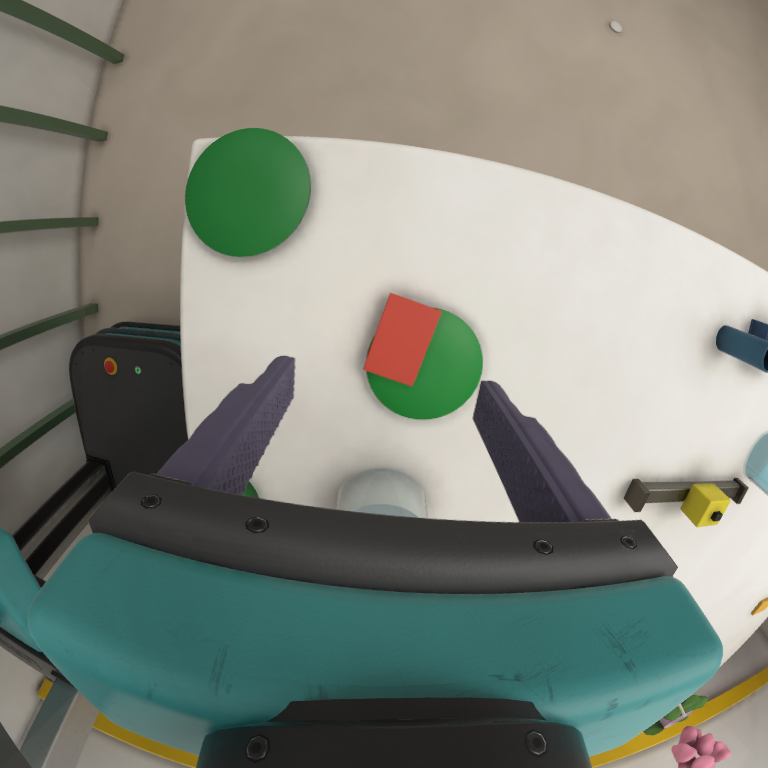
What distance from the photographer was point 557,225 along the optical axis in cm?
31.3

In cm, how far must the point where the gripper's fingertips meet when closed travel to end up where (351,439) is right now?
19.4

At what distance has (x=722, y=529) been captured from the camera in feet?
1.540

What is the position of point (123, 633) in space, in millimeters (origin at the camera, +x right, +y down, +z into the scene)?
(-38, 36, 38)

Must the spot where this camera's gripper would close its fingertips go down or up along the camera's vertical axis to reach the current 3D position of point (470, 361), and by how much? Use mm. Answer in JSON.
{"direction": "up", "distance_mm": 23}

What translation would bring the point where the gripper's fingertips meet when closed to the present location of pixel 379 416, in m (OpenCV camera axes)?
(-0.006, 0.030, 0.173)

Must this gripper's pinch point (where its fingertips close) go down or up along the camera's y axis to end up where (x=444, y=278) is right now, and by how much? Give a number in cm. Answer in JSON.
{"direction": "up", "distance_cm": 9.7}

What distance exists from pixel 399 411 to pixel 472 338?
9.8 cm

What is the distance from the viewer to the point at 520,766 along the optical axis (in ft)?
0.082

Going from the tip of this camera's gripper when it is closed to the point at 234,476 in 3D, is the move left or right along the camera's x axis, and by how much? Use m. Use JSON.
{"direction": "left", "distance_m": 0.050}

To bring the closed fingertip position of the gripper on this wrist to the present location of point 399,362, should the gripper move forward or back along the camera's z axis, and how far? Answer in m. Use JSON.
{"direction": "forward", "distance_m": 0.136}

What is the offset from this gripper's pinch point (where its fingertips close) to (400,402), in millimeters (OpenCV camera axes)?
(14, 15, 154)

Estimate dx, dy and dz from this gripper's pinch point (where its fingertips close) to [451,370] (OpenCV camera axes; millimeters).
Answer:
(61, -15, 141)

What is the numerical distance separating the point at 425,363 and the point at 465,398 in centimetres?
5.5

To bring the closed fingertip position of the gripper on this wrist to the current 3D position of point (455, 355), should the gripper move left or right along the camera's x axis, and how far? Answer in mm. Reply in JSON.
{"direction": "right", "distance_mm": 64}

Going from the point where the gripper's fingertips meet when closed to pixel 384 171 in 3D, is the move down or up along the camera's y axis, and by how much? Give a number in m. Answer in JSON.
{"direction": "up", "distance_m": 0.187}

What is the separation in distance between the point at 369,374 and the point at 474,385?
0.329 feet

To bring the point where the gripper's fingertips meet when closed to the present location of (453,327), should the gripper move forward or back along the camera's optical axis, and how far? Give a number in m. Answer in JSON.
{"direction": "forward", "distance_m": 0.129}

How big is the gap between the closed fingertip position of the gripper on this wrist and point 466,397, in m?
0.174

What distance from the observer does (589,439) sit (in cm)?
39.3
